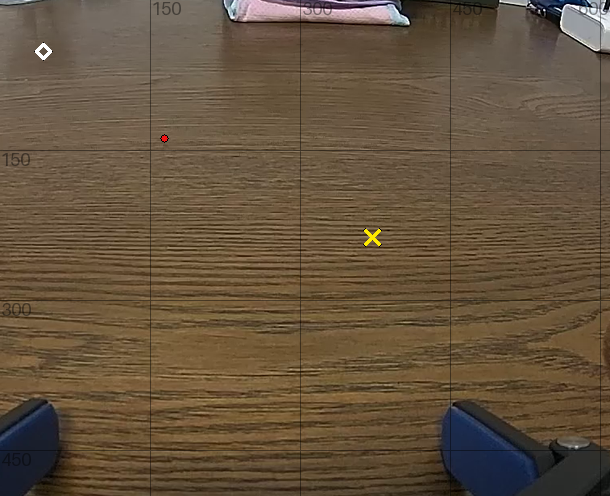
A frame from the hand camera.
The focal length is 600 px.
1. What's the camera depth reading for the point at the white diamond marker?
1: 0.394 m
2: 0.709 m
1
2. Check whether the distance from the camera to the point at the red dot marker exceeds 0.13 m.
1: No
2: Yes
2
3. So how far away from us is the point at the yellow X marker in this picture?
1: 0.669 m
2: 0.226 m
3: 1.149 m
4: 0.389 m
2
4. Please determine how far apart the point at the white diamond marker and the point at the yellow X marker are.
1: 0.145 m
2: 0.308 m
2
